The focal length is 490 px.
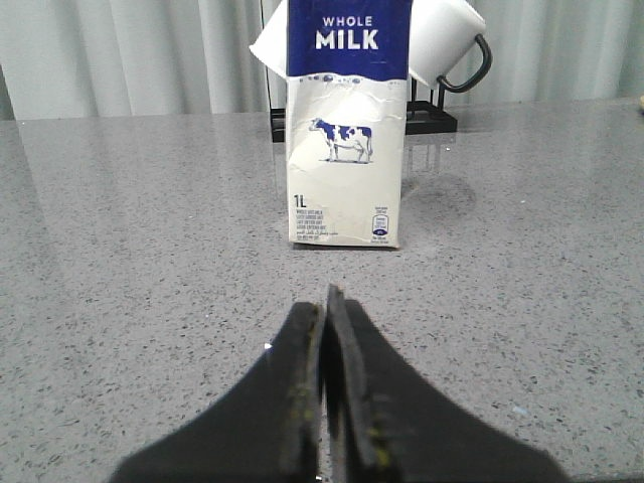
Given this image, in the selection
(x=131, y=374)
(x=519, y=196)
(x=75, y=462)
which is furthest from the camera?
(x=519, y=196)

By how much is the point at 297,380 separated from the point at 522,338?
0.645ft

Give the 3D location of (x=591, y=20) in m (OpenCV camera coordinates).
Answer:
(0.389, -0.291, 0.726)

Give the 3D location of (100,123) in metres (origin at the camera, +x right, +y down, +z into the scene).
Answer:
(-0.312, -0.137, 0.700)

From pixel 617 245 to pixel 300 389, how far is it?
0.32m

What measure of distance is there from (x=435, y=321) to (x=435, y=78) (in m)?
0.38

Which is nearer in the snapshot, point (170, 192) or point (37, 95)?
point (170, 192)

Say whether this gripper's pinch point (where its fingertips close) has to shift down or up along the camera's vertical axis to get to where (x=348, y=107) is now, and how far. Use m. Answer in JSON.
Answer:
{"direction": "up", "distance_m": 0.100}

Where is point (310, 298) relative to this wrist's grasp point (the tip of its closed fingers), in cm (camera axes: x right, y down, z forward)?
(-0.6, 1.1, 16.4)

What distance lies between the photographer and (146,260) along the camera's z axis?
0.33 meters

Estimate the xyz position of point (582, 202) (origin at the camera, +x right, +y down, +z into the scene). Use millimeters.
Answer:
(206, -15, 396)

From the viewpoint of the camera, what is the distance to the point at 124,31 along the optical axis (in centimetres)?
68.9

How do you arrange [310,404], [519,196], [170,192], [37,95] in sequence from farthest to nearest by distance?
[37,95] → [170,192] → [519,196] → [310,404]

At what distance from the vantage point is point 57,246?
1.152 feet

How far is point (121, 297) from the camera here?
0.29 m

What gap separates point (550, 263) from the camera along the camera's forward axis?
0.31 meters

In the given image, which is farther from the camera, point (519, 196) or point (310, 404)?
point (519, 196)

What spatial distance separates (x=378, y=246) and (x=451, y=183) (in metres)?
0.15

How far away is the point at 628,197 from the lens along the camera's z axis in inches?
15.86

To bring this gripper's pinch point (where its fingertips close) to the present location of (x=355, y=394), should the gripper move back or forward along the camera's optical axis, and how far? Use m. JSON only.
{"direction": "back", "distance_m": 0.044}

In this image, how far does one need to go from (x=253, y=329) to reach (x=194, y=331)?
3.0cm

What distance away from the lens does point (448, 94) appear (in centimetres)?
73.9

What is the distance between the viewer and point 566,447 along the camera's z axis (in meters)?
0.18

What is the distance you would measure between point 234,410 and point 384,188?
250 mm

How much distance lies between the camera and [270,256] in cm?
32.8

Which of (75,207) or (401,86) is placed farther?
(75,207)

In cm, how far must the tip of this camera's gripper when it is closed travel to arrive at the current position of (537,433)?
12.1
